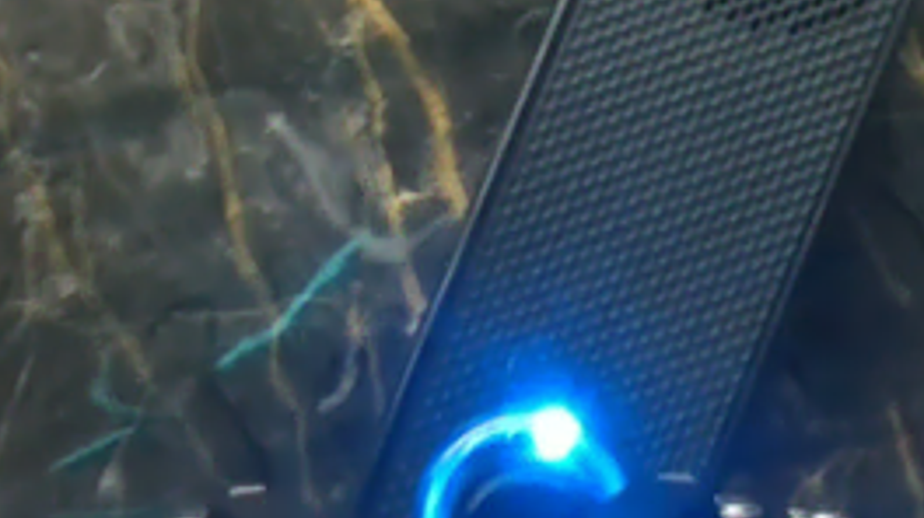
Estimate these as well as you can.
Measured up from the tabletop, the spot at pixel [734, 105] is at 56 millimetres.
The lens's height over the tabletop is 329 millimetres.
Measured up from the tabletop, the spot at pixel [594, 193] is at 57 millimetres.
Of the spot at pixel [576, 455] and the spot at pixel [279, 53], the spot at pixel [279, 53] is lower.
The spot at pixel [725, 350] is 56 millimetres above the tabletop.
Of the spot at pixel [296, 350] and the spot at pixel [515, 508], the spot at pixel [296, 350] is lower.
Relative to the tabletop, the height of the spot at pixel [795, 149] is 56 millimetres.
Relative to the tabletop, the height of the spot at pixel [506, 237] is 57 millimetres.
